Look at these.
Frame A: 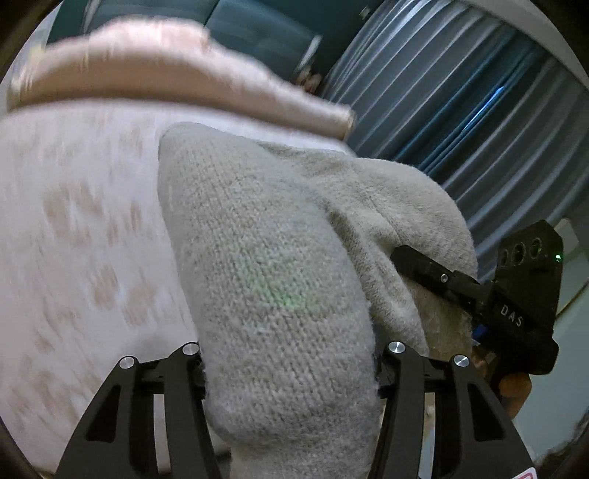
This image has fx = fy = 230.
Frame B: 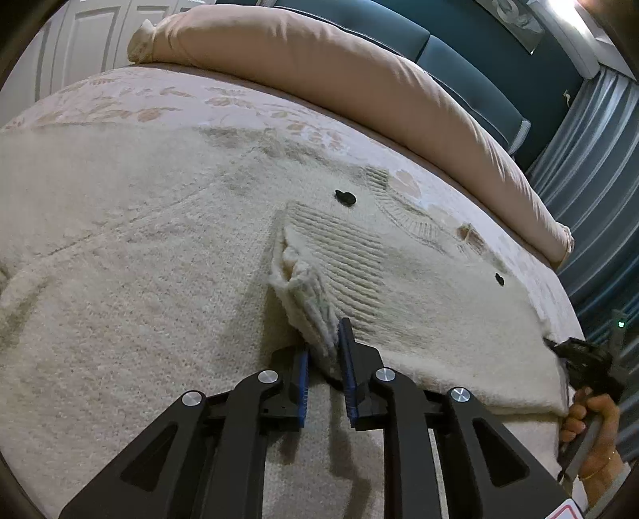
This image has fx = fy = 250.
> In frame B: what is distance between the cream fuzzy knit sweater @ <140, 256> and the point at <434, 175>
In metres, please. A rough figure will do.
0.53m
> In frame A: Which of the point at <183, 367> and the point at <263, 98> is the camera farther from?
The point at <263, 98>
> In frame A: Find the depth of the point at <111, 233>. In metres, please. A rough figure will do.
0.26m
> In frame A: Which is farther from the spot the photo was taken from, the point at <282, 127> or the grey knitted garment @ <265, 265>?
The point at <282, 127>
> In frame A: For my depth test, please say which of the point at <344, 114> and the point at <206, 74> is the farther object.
The point at <344, 114>
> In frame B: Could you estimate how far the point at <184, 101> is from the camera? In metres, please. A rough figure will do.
0.23m
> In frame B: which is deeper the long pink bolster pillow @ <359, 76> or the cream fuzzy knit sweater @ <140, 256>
The long pink bolster pillow
